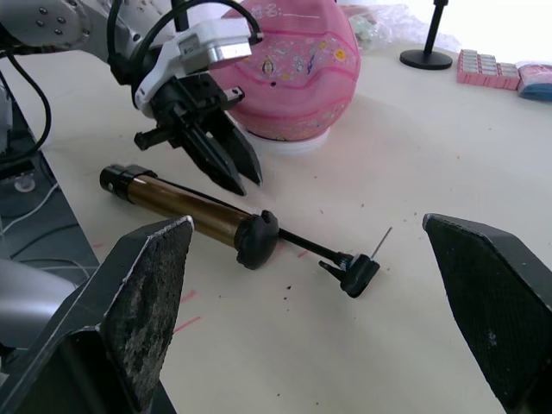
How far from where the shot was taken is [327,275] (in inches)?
10.04

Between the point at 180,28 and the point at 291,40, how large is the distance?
13.1 cm

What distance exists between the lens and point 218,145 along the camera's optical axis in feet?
0.90

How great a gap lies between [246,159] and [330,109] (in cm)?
11.0

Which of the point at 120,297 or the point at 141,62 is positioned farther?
the point at 141,62

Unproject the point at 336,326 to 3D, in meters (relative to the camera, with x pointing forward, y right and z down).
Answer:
(0.221, 0.040, 0.079)

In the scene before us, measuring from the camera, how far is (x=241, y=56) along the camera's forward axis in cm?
23.2

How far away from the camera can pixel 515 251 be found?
0.07 metres

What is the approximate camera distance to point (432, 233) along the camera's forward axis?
98mm

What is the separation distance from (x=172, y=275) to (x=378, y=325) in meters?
0.17

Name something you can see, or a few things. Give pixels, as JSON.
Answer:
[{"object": "needle", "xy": [382, 241]}]

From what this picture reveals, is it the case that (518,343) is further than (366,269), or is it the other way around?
(366,269)

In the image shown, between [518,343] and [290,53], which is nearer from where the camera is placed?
[518,343]

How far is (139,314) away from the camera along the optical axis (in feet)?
0.21

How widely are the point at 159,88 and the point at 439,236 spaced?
0.23m

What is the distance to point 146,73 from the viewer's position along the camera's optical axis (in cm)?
26.2

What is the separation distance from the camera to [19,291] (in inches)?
14.14

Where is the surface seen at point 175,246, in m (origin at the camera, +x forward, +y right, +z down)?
(0.090, -0.027, 0.011)
